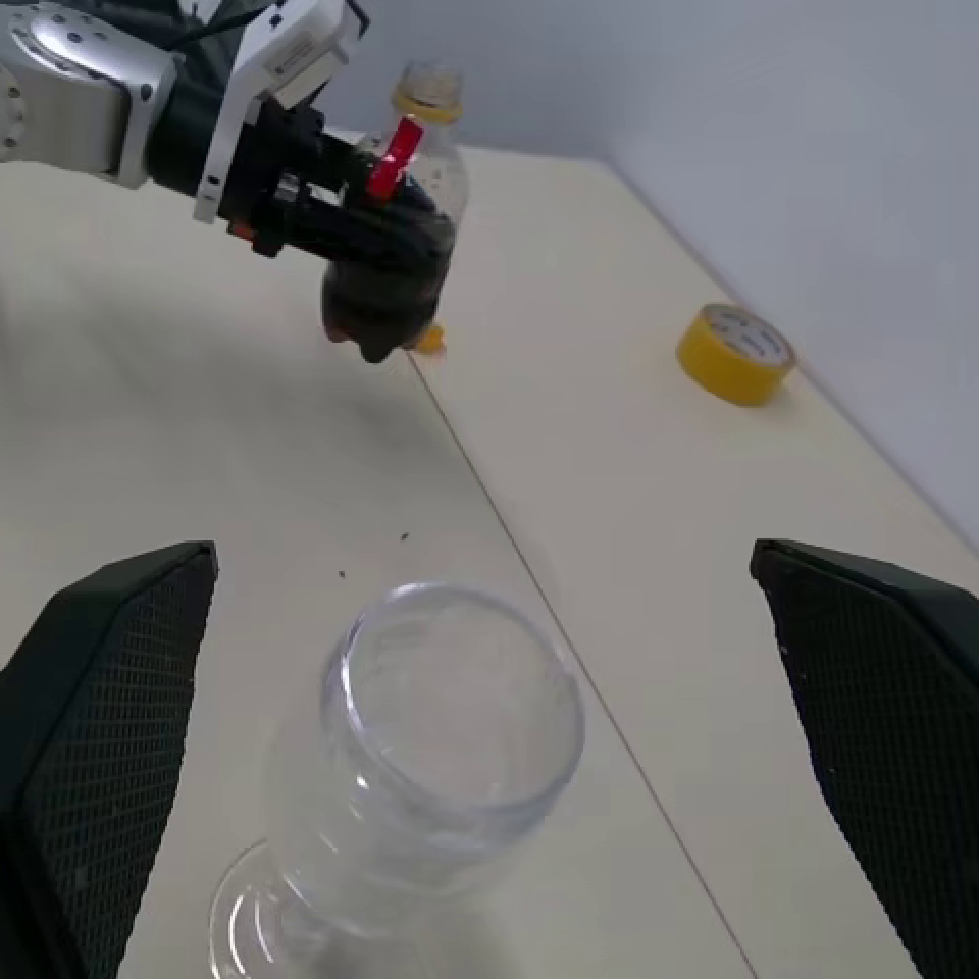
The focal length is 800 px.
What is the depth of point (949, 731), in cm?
6.7
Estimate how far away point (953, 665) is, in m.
0.067
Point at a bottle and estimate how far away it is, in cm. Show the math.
Pixel: (376, 306)
Opposite edges: (366, 358), (439, 63)
Apparent size = sqrt((439 - 366)^2 + (358 - 63)^2) = 304 px
Actual size ≈ 15.2 cm
Depth = focal length * actual size / apparent size = 800 * 15.2 / 304 = 40.0 cm
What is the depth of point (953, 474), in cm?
62.4
